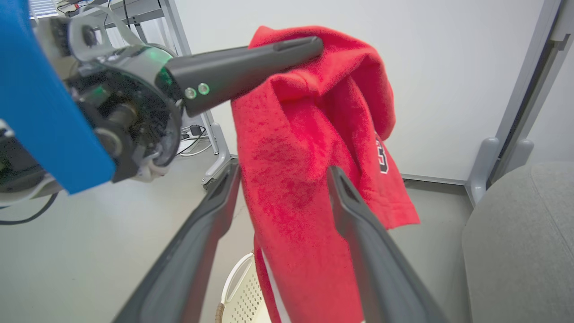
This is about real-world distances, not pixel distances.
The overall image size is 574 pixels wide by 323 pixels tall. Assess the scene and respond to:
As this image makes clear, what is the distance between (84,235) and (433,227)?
50.21 inches

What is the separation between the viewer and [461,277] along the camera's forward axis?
53.2cm

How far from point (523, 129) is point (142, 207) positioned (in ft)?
4.378

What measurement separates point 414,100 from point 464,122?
0.150m

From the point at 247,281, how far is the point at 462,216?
0.675 meters

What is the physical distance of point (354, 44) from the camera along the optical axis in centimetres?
11.1

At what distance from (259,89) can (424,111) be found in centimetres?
66.5

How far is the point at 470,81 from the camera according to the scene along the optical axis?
20.91 inches

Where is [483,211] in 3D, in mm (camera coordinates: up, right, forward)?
(-102, 387, 411)

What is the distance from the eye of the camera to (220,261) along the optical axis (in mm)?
661

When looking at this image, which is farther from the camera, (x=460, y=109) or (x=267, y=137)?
(x=460, y=109)

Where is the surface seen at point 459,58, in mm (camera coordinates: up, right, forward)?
(245, 423, 514)

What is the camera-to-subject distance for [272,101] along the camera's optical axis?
96 millimetres

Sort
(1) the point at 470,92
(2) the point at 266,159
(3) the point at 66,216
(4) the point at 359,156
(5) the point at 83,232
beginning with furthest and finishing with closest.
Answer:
(3) the point at 66,216, (5) the point at 83,232, (1) the point at 470,92, (4) the point at 359,156, (2) the point at 266,159

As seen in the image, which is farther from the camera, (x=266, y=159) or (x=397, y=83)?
(x=397, y=83)

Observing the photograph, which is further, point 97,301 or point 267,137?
point 97,301

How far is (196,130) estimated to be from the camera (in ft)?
4.619

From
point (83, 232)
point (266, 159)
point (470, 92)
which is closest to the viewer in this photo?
point (266, 159)

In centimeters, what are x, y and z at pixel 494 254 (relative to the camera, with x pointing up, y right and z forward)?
(-15.4, 34.1, 33.9)

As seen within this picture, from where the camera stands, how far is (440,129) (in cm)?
62.5

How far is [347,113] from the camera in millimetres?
126

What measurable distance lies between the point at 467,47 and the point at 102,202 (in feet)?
4.799

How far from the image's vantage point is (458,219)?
66.8cm
